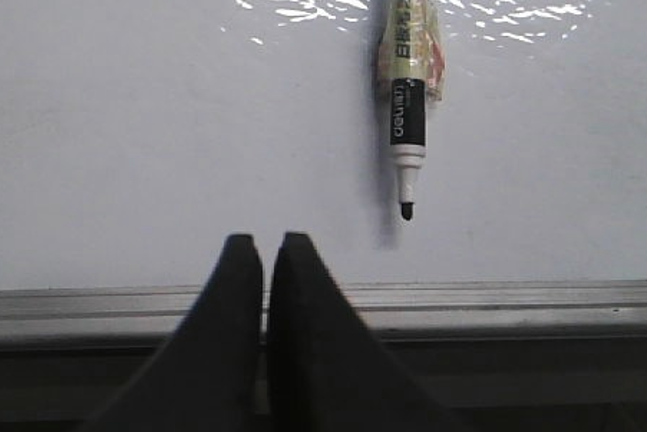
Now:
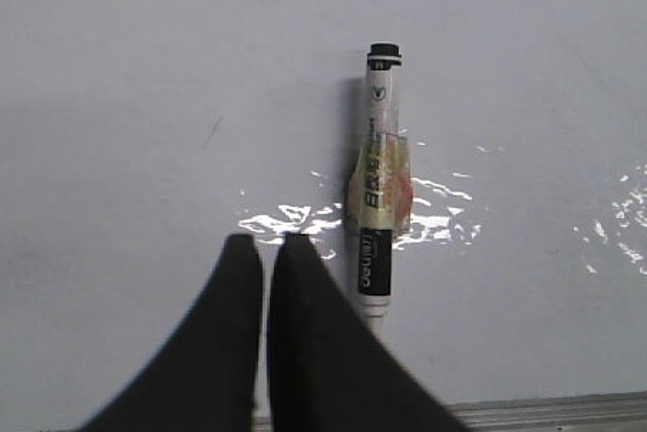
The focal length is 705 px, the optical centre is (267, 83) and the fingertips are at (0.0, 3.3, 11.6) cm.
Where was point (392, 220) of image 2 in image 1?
[424, 73]
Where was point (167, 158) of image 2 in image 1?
[193, 25]
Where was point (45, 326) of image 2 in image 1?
[58, 182]
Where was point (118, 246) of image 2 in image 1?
[140, 106]
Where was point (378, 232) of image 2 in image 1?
[410, 82]
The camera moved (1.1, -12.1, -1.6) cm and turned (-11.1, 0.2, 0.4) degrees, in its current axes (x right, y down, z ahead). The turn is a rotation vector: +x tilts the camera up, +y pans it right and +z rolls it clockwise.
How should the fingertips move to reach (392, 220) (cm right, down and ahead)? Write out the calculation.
Same point in image 1: (424, 73)
Lens distortion: small
Corrected for the turn = (424, 73) rotated by (11.1, -0.2, -0.4) degrees = (424, -67)
Disparity in y = -67 − 220 = -287 px
Pixels from centre = -67 − 83 = -150 px
Depth = (focal length × move down − pixels from centre × move ahead) ÷ disparity = (705 × (-12.1) − (-150) × (-1.6)) ÷ (-287) = (-8530.5 − 240) ÷ (-287) = -8770.5 ÷ (-287) = 30.6 cm
Right of the camera = (x − centre x) × depth ÷ focal length = (392 − 267) × 30.6 ÷ 705 = 5.4 cm
Down from the camera = (y − centre y) × depth ÷ focal length = (220 − 83) × 30.6 ÷ 705 = 5.9 cm
Offset = (right, down, depth) − fingertips = (5.4, 5.9, 30.6) − (0.0, 3.3, 11.6) = (5.4, 2.6, 19.0) cm
Between the fingers? no
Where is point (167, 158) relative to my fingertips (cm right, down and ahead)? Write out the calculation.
Same point in image 1: (193, 25)
Lens distortion: small
Corrected for the turn = (193, 25) rotated by (11.1, -0.2, -0.4) degrees = (187, -116)
Disparity in y = -116 − 158 = -274 px
Pixels from centre = -116 − 83 = -199 px
Depth = (focal length × move down − pixels from centre × move ahead) ÷ disparity = (705 × (-12.1) − (-199) × (-1.6)) ÷ (-274) = (-8530.5 − 318.4) ÷ (-274) = -8848.9 ÷ (-274) = 32.3 cm
Right of the camera = (x − centre x) × depth ÷ focal length = (167 − 267) × 32.3 ÷ 705 = -4.6 cm
Down from the camera = (y − centre y) × depth ÷ focal length = (158 − 83) × 32.3 ÷ 705 = 3.4 cm
Offset = (right, down, depth) − fingertips = (-4.6, 3.4, 32.3) − (0.0, 3.3, 11.6) = (-4.6, 0.1, 20.7) cm
Between the fingers? no
